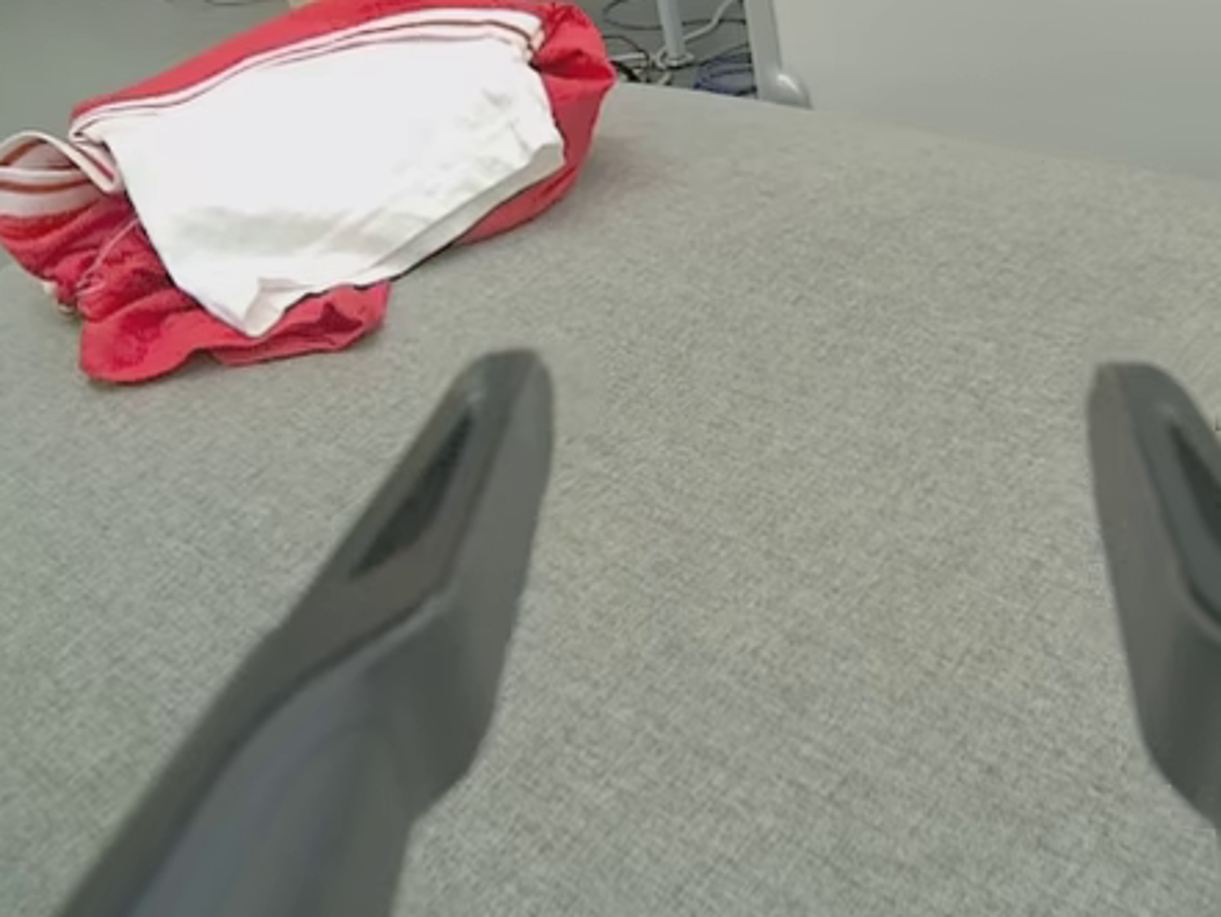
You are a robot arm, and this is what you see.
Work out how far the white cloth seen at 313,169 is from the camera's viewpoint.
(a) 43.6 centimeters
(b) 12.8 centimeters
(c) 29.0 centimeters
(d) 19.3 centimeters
(a)
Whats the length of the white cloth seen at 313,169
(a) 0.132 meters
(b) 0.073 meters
(a)
